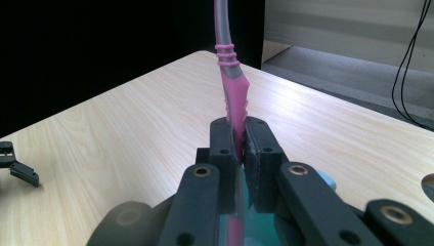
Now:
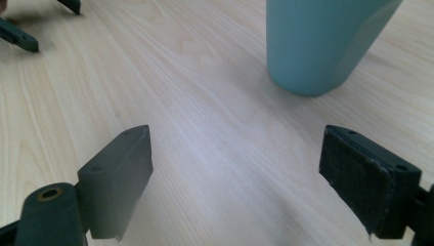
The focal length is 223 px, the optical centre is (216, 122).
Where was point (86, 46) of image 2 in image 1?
[32, 237]
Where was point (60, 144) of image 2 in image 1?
out of view
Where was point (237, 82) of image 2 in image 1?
out of view
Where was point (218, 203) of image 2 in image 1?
out of view
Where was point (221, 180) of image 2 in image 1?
out of view
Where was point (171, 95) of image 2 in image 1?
out of view
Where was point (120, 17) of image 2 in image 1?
[77, 190]
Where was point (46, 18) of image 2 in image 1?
[5, 191]
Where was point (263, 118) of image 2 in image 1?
out of view
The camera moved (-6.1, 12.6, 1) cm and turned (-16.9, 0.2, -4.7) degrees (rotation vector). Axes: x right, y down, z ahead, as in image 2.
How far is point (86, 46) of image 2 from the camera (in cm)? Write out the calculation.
Same point in image 1: (32, 237)
Lens distortion: small
With the camera's turn undone = (32, 237) rotated by (16.9, -0.2, 4.7) degrees = (42, 150)
Parallax in y = 150 - 46 = 104 px
Pixels from centre = 150 - 122 = 28 px
Depth = (focal length · move down - pixels from centre · move ahead) / parallax = (223 · 12.6 - 28 · 1) / 104 = (2809.8 - 28) / 104 = 2781.8 / 104 = 26.7 cm
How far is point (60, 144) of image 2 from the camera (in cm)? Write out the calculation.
Same point in image 1: out of view, so can't triangulate
Depth ≈ 18.8 cm
